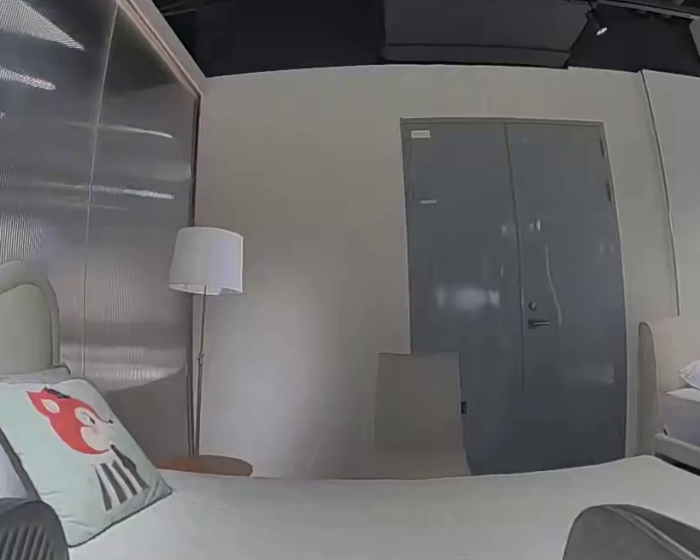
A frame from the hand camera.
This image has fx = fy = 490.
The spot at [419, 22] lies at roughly 271cm from the camera.
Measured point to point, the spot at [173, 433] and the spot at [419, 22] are 282cm apart.
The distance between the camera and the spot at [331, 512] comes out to 107cm.
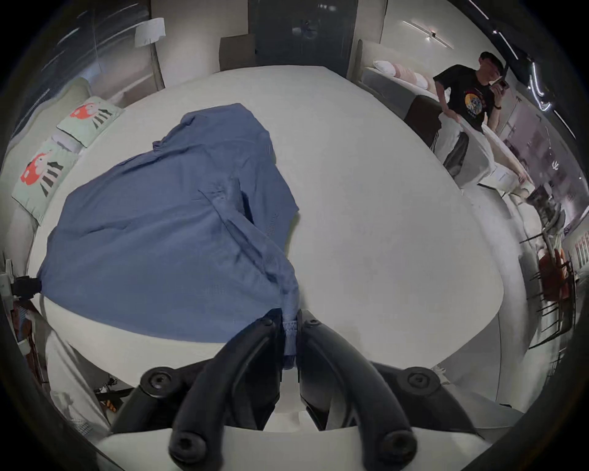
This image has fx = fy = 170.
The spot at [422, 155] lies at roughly 28cm from the camera.
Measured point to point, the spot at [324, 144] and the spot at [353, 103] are 29cm apart.
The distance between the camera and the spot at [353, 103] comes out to 39cm.
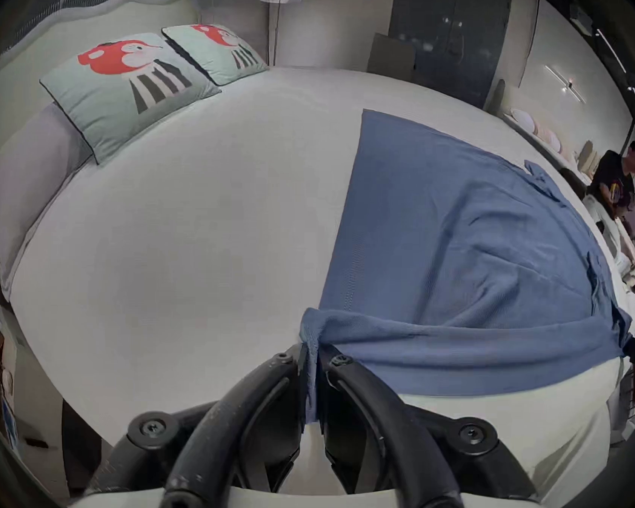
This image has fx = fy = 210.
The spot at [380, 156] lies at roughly 25cm from the camera.
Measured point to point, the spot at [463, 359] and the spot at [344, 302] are 12cm apart.
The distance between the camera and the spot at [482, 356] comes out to 14cm.
